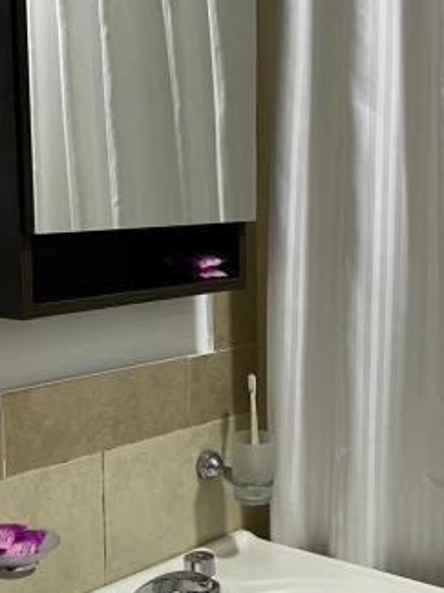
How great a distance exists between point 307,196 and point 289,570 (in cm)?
61

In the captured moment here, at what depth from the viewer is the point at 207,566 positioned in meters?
1.62

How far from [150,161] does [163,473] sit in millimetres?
496

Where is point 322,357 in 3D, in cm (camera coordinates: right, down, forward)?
(17, 10, 182)

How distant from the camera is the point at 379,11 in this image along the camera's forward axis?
5.50 feet

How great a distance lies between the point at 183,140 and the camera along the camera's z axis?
5.27 ft

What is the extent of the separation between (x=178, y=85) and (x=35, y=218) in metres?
0.36

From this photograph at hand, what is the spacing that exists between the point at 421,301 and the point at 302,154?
1.01 feet

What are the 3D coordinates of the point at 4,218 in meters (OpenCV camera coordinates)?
(-0.27, -0.10, 1.37)

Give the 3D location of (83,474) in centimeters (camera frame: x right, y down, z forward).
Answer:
(-20, 26, 157)

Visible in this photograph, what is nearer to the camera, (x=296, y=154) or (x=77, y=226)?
(x=77, y=226)

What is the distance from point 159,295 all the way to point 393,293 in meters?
0.40

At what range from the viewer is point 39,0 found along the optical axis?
136cm

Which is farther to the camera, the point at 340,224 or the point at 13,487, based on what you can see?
the point at 340,224

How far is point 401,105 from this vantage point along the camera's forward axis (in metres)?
1.71

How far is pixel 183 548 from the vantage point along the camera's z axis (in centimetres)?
177

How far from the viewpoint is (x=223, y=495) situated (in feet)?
6.04

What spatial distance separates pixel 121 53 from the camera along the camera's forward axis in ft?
4.90

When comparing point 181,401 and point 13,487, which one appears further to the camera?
point 181,401

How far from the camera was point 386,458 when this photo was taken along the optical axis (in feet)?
5.81

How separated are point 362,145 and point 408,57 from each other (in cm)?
16
